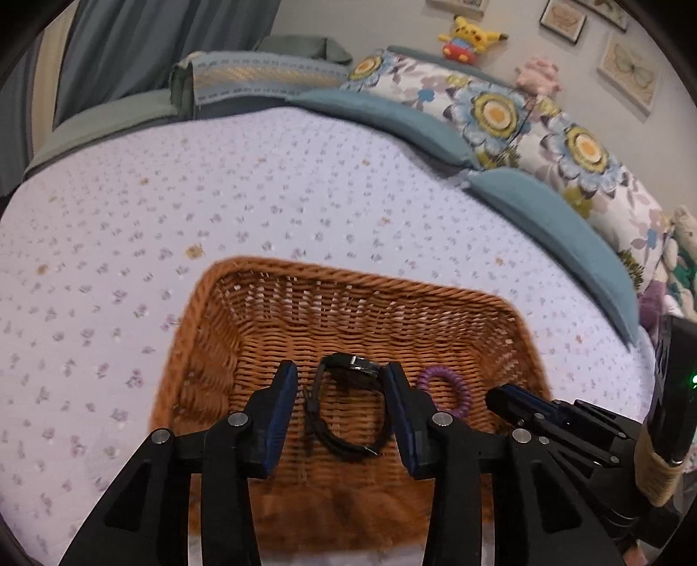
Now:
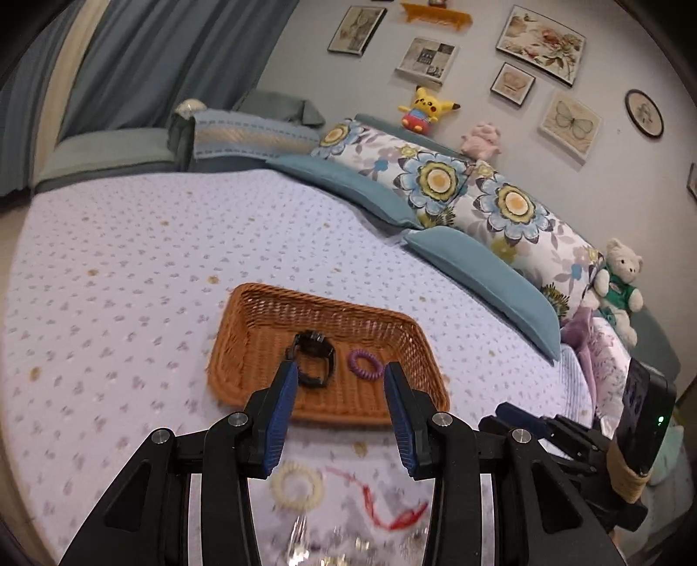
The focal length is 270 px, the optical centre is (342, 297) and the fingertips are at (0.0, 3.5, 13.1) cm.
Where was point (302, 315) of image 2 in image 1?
[335, 307]
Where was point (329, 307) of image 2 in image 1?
[384, 293]
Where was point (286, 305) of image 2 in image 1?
[304, 292]
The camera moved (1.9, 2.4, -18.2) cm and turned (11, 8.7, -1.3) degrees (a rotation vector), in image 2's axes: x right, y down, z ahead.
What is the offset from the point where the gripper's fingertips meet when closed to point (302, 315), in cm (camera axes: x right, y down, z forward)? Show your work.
Same point in image 1: (335, 307)
Lens distortion: small
With the camera's turn undone = (335, 307) rotated by (-11, -8.7, 1.3) degrees = (292, 360)
Parallax in y = 360 - 315 = 45 px
Pixels from centre = 360 - 297 = 63 px
Depth = (focal length · move down - pixels from centre · move ahead) / parallax = (270 · 2.4 - 63 · (-18.2)) / 45 = (648 - (-1146.6)) / 45 = 1794.6 / 45 = 39.9 cm
Right of the camera = (x - centre x) · depth / focal length = (302 - 342) · 39.9 / 270 = -5.9 cm
Down from the camera = (y - centre y) · depth / focal length = (315 - 297) · 39.9 / 270 = 2.7 cm
Offset = (right, down, depth) - fingertips = (-5.9, 2.7, 39.9) - (0.0, 3.5, 13.1) = (-5.9, -0.8, 26.8) cm
Between the fingers? no
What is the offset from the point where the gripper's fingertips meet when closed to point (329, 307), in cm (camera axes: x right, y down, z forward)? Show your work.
Same point in image 1: (384, 293)
Lens distortion: small
With the camera's turn undone = (384, 293) rotated by (-11, -8.7, 1.3) degrees = (342, 346)
Parallax in y = 346 - 307 = 39 px
Pixels from centre = 346 - 297 = 49 px
Depth = (focal length · move down - pixels from centre · move ahead) / parallax = (270 · 2.4 - 49 · (-18.2)) / 39 = (648 - (-891.8)) / 39 = 1539.8 / 39 = 39.5 cm
Right of the camera = (x - centre x) · depth / focal length = (329 - 342) · 39.5 / 270 = -1.9 cm
Down from the camera = (y - centre y) · depth / focal length = (307 - 297) · 39.5 / 270 = 1.5 cm
Offset = (right, down, depth) - fingertips = (-1.9, 1.5, 39.5) - (0.0, 3.5, 13.1) = (-1.9, -2.0, 26.4) cm
Between the fingers? no
